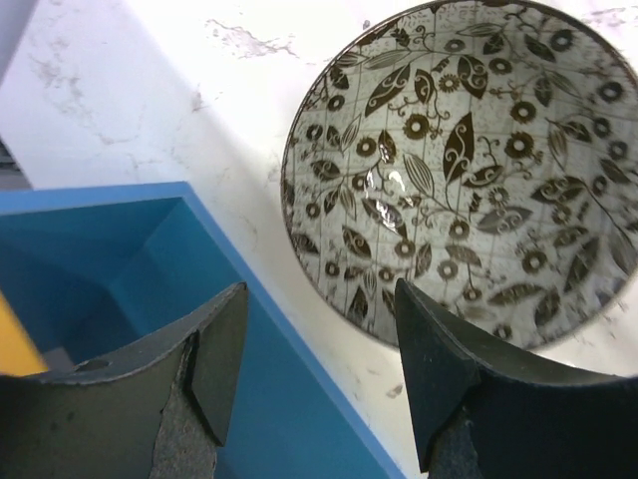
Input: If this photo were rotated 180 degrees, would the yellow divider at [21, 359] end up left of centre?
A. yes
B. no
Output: B
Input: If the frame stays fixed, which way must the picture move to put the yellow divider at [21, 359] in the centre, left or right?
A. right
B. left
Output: A
